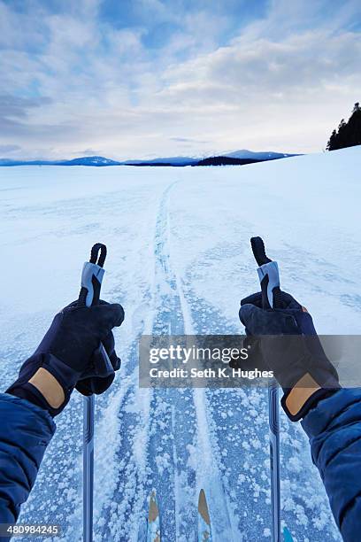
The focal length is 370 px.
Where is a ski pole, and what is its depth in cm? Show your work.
Pixel: (88, 402)
Opposite edges: (86, 540), (99, 243)
Size in pixels = √((99 - 86)² + (540 - 243)²) = 297 px
True size ≈ 43.4 cm
Depth = focal length · true size / size in pixels = 370 · 43.4 / 297 = 54.1 cm
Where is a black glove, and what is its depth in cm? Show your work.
Pixel: (289, 346)
Opposite edges: (256, 293), (322, 398)
Size in pixels = √((322 - 256)² + (398 - 293)²) = 124 px
True size ≈ 16.8 cm
Depth = focal length · true size / size in pixels = 370 · 16.8 / 124 = 50.1 cm
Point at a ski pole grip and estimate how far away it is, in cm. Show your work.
Pixel: (94, 298)
Opposite edges: (92, 248), (103, 375)
Size in pixels = √((103 - 92)² + (375 - 248)²) = 127 px
True size ≈ 18.8 cm
Depth = focal length · true size / size in pixels = 370 · 18.8 / 127 = 54.8 cm
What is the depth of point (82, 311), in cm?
54.4
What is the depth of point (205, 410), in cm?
68.4
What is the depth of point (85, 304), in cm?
54.8
